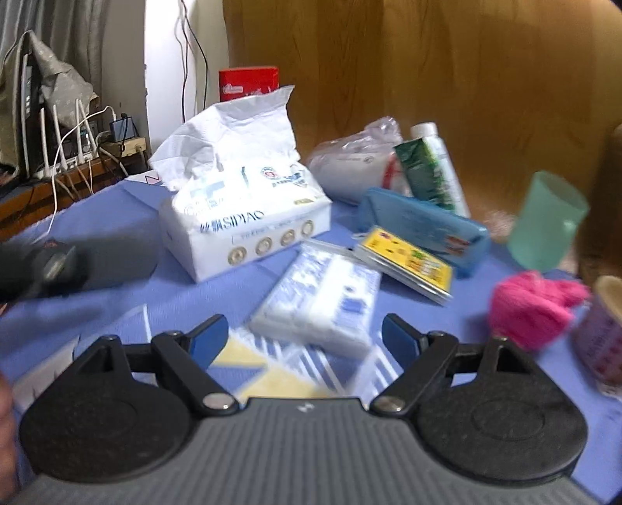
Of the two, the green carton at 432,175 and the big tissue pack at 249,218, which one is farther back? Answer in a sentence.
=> Between the big tissue pack at 249,218 and the green carton at 432,175, the one that lies farther from the camera is the green carton.
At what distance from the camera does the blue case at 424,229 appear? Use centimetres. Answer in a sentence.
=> Judging by eye, the blue case at 424,229 is 26.4 cm from the camera.
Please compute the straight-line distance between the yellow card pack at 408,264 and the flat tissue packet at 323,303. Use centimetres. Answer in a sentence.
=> From the yellow card pack at 408,264 to the flat tissue packet at 323,303 it is 8.4 cm.
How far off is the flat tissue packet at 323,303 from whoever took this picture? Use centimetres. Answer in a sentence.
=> From where the picture was taken, the flat tissue packet at 323,303 is about 19.0 cm away.
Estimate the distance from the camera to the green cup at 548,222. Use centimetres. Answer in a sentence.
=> The green cup at 548,222 sits 22.3 cm from the camera.
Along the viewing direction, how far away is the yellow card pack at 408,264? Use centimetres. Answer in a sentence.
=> The yellow card pack at 408,264 appears at a camera distance of 22.5 cm.
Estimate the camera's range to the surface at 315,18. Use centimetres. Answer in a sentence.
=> Relative to the camera, the surface at 315,18 sits at a depth of 38.3 cm.
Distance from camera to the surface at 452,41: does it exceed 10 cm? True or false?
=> True
